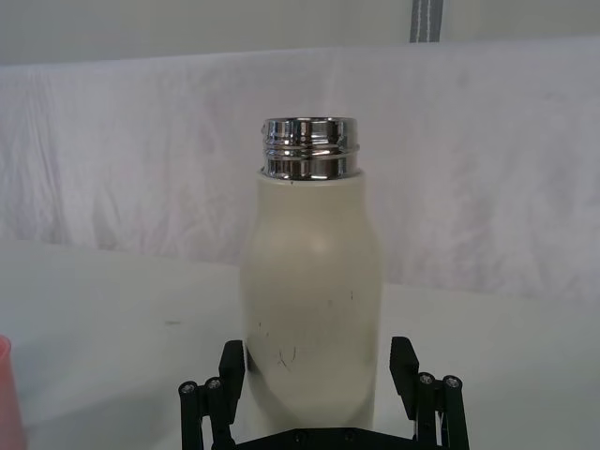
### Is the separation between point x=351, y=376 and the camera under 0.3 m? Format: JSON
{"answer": true}

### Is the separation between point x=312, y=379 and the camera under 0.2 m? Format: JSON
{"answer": true}

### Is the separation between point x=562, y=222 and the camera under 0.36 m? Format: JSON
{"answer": false}

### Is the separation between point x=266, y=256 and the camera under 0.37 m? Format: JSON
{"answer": true}

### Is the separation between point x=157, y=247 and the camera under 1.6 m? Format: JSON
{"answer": true}

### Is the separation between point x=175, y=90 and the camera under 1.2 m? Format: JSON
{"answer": true}

